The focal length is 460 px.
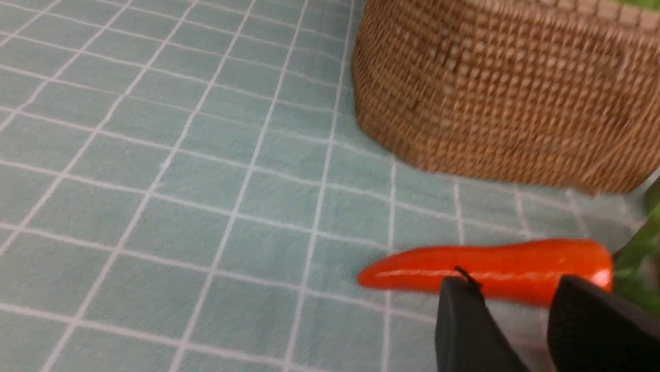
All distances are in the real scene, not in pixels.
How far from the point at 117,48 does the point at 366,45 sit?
0.185 m

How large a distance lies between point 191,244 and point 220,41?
21.2 centimetres

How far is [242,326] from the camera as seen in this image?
217mm

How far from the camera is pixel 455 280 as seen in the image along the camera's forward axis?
0.363 ft

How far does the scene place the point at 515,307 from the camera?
0.870 ft

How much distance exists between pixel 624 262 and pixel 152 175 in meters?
0.283

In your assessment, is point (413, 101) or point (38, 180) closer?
point (38, 180)

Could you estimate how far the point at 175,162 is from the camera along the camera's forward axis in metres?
0.280

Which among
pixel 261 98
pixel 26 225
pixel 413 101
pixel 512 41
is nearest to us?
pixel 26 225

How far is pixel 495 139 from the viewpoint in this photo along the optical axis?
1.048 ft

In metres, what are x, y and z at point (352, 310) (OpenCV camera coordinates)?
(0.010, 0.061, 0.239)

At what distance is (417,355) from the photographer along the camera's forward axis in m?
0.231

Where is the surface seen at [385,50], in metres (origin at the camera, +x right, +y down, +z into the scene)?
(0.035, -0.096, 0.316)

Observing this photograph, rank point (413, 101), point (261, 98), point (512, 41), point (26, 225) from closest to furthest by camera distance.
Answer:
point (26, 225)
point (512, 41)
point (413, 101)
point (261, 98)

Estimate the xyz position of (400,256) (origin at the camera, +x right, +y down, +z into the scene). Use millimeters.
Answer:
(37, 36, 257)

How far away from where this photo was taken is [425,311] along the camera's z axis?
249mm

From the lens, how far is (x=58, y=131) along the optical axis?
0.275 meters

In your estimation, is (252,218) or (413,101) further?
(413,101)

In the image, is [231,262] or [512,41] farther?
[512,41]

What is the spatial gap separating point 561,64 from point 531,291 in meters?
0.140

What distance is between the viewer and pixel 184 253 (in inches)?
9.33

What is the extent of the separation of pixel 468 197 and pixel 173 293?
205 mm

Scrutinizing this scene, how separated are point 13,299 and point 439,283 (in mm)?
200
